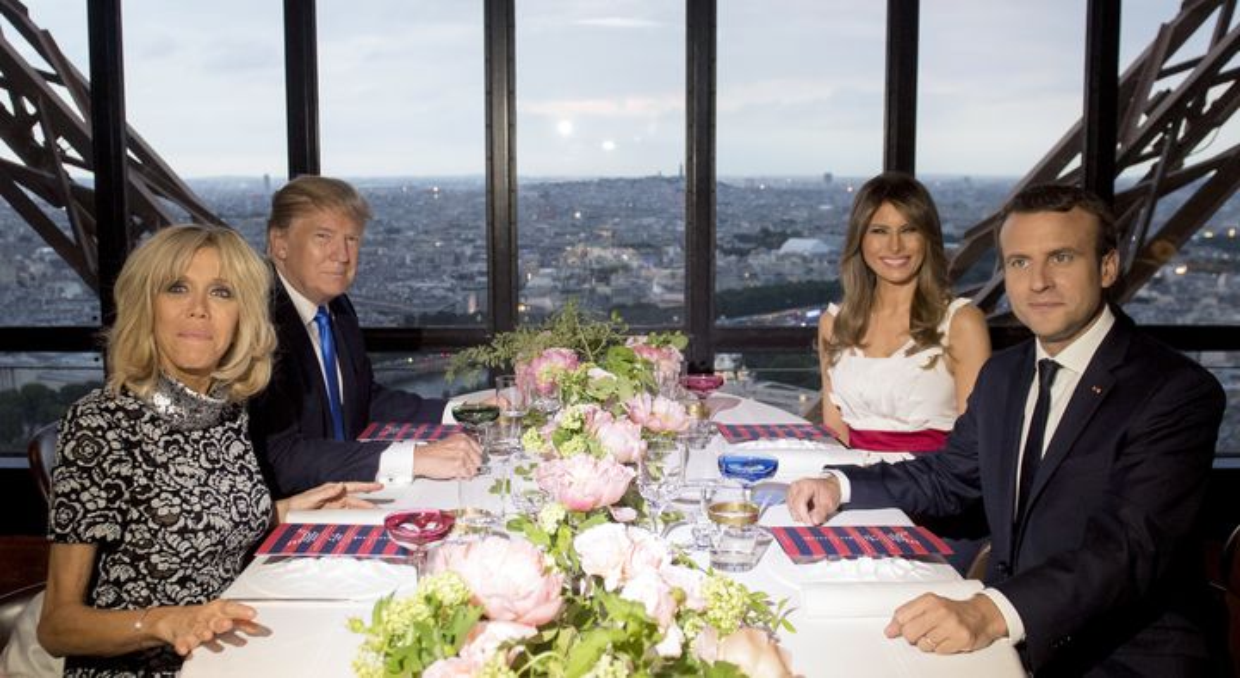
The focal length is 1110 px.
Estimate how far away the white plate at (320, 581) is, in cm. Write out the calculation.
Endpoints: (236, 579), (417, 579)
Actual size: about 30.1 cm
Size in pixels = 417 - 236 = 181 px
Distance = focal length * actual size / size in pixels = 1110 * 30.1 / 181 = 184.6 cm
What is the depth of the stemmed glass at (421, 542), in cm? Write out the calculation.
Endpoints: (383, 523), (455, 523)
Actual size: about 13.0 cm
Size in pixels = 455 - 383 = 72 px
Distance = focal length * actual size / size in pixels = 1110 * 13.0 / 72 = 200.4 cm
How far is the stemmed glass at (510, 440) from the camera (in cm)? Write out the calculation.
Endpoints: (507, 375), (509, 518)
Actual size: about 36.0 cm
Size in pixels = sqrt((509 - 507)^2 + (518 - 375)^2) = 143 px
Distance = focal length * actual size / size in pixels = 1110 * 36.0 / 143 = 279.4 cm
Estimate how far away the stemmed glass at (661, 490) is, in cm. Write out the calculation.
Endpoints: (671, 436), (652, 531)
Actual size: about 18.5 cm
Size in pixels = sqrt((671 - 652)^2 + (531 - 436)^2) = 97 px
Distance = focal length * actual size / size in pixels = 1110 * 18.5 / 97 = 211.7 cm
